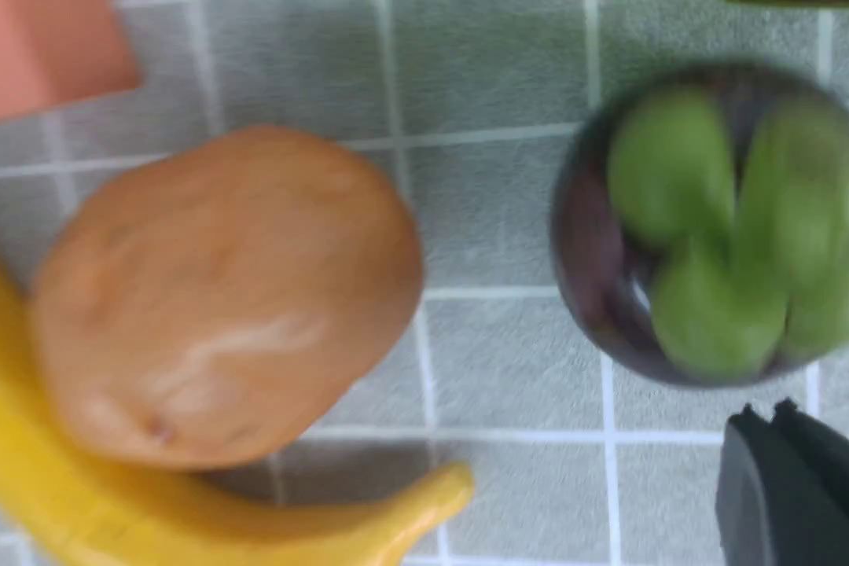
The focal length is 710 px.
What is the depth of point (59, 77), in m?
0.159
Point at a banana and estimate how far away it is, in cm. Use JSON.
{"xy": [109, 513], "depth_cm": 18.7}
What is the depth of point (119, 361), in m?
0.141
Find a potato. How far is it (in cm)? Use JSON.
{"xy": [228, 285], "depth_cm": 13.6}
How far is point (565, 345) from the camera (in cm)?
18.5
